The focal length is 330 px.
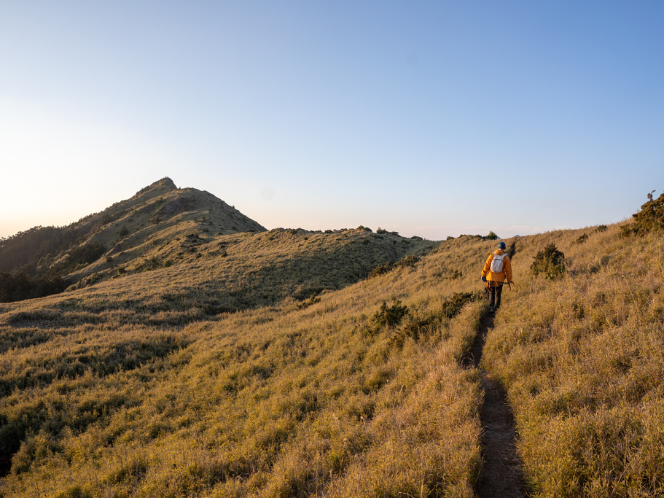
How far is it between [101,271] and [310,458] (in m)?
60.8

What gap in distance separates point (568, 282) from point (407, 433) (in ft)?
26.7

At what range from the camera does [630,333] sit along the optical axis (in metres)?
6.34

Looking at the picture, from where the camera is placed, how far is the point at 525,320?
28.9 ft

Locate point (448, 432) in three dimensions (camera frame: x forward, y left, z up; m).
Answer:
(5.24, -1.85, -2.92)

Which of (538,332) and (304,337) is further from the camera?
(304,337)

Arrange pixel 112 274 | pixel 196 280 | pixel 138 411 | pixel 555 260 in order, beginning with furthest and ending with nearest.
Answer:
pixel 112 274, pixel 196 280, pixel 555 260, pixel 138 411

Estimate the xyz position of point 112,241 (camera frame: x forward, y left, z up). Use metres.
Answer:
(71.81, 47.50, 1.50)

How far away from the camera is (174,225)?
6655 cm

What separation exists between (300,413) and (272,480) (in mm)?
2390

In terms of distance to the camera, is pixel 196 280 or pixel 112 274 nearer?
pixel 196 280

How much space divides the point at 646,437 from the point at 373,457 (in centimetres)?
344

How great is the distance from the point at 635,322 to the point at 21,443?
15168 mm

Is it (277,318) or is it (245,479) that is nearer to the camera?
(245,479)

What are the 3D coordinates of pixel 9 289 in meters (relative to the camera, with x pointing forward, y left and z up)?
(44.38, 43.04, -5.40)

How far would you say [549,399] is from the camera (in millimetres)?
5331

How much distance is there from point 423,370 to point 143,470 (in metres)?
6.56

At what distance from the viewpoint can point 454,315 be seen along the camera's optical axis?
37.5 ft

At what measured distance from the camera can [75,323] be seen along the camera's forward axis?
2055 cm

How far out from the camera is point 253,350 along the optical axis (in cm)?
1401

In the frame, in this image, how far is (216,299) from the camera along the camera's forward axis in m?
28.3

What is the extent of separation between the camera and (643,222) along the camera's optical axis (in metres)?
13.0

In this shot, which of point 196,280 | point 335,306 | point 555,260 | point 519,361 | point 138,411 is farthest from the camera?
point 196,280
